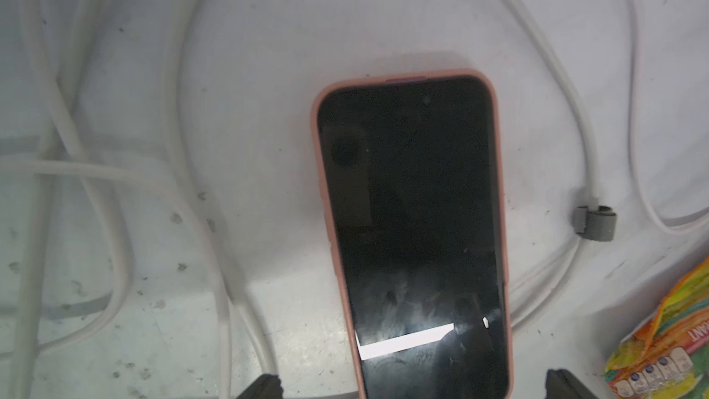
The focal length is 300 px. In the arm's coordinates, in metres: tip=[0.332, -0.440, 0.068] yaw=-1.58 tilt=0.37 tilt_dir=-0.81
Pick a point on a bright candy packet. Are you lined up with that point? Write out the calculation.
Bright candy packet: pixel (707, 375)
Where the gripper would land: (376, 318)
Error right in the image: about 0.174 m
Error up in the image: about -0.045 m
Image right, in the arm's axes = (cos(yaw), sin(yaw)) = (cos(-1.58), sin(-1.58)) = (-0.009, -1.000)
Image up, in the arm's axes = (-sin(yaw), cos(yaw)) = (1.000, -0.009)
Move = error right * image right + error up * image up = 0.174 * (-0.009, -1.000) + (-0.045) * (1.000, -0.009) = (-0.047, -0.174) m
New position = tip + move = (0.332, -0.440) + (-0.047, -0.174) = (0.285, -0.614) m
Distance to move = sqrt((-0.047)^2 + (-0.174)^2) = 0.180 m
Lined up (within 0.02 m)? 0.180 >= 0.02, so no
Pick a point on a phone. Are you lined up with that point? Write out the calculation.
Phone: pixel (404, 131)
Where the gripper would land: (376, 318)
Error right in the image: about 0.012 m
Error up in the image: about 0.073 m
Image right, in the arm's axes = (cos(yaw), sin(yaw)) = (cos(-1.58), sin(-1.58)) = (-0.009, -1.000)
Image up, in the arm's axes = (-sin(yaw), cos(yaw)) = (1.000, -0.009)
Move = error right * image right + error up * image up = 0.012 * (-0.009, -1.000) + 0.073 * (1.000, -0.009) = (0.073, -0.013) m
New position = tip + move = (0.332, -0.440) + (0.073, -0.013) = (0.405, -0.453) m
Distance to move = sqrt(0.073^2 + (-0.013)^2) = 0.074 m
Lined up (within 0.02 m)? 0.074 >= 0.02, so no
